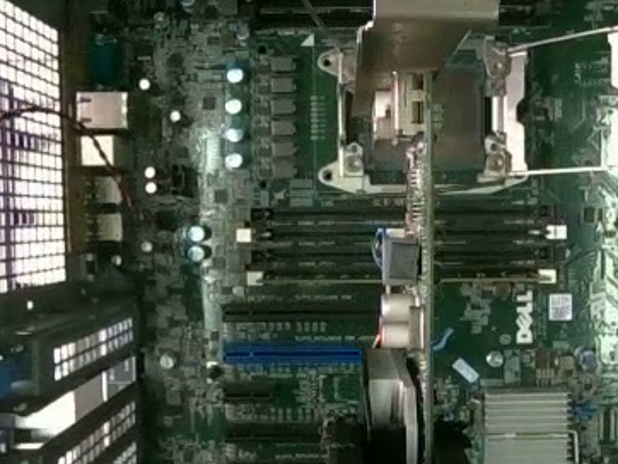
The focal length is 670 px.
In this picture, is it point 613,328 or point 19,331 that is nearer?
point 19,331

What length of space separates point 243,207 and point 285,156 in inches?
1.30

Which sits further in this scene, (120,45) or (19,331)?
(120,45)

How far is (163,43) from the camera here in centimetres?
34.0

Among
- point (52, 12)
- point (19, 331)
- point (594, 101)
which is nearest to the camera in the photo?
point (19, 331)

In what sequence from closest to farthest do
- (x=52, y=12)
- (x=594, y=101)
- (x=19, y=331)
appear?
(x=19, y=331)
(x=52, y=12)
(x=594, y=101)

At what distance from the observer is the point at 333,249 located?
332mm

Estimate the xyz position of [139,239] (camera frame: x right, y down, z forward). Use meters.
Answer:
(-0.084, 0.004, 0.341)

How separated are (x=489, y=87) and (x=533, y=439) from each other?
0.174m

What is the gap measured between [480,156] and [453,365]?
0.105m

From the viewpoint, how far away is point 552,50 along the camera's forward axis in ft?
1.057

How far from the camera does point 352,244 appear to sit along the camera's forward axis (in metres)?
0.331

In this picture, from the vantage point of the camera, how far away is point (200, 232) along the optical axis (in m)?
0.332

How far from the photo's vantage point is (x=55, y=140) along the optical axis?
30.1cm

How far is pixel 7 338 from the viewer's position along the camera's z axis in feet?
0.778

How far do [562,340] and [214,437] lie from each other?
0.597 ft

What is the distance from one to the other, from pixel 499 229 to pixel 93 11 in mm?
217

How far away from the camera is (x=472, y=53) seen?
0.324m

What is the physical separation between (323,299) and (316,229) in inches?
1.38

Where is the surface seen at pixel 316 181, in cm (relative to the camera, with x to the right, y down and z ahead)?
(0.4, -2.5, 33.4)

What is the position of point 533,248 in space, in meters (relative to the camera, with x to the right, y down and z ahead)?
(0.110, 0.008, 0.322)

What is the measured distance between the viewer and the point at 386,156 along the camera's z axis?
328mm
